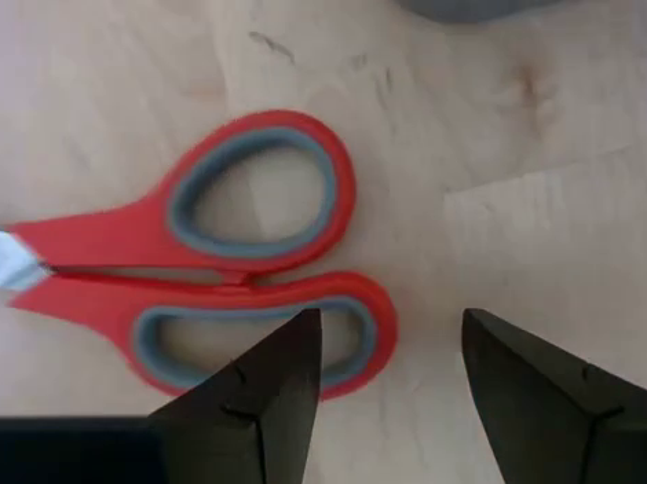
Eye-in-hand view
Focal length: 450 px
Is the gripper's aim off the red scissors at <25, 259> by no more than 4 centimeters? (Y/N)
N

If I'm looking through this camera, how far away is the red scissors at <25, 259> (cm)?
12.4

